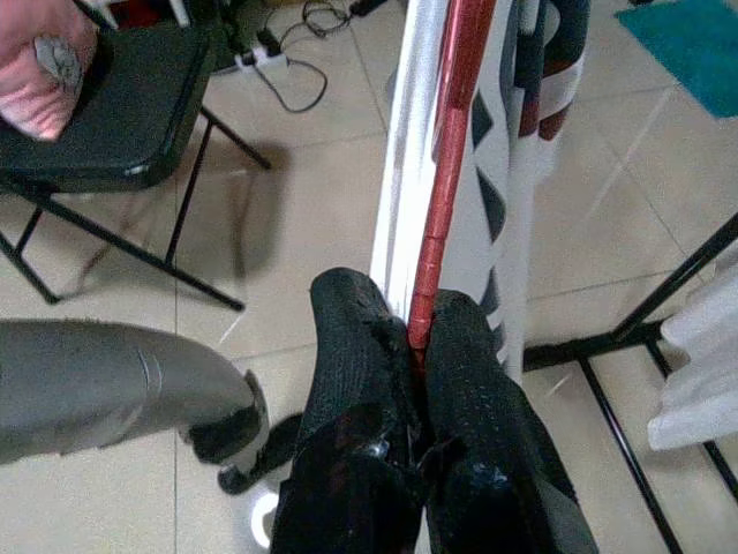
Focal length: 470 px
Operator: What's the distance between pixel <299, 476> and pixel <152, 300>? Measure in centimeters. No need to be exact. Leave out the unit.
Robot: 108
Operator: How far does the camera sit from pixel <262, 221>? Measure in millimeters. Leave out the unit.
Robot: 1122
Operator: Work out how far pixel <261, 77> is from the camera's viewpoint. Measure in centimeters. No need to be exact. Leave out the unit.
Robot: 139
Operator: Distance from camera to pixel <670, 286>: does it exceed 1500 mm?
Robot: No.
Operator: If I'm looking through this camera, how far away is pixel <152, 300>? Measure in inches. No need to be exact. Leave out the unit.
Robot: 40
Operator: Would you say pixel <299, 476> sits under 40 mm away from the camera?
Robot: No.
